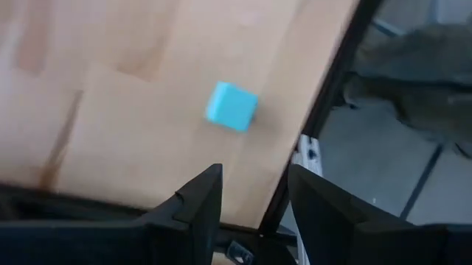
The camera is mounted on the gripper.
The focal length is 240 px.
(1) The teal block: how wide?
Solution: 40 mm, roughly.
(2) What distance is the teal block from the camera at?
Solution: 196 mm from the camera.
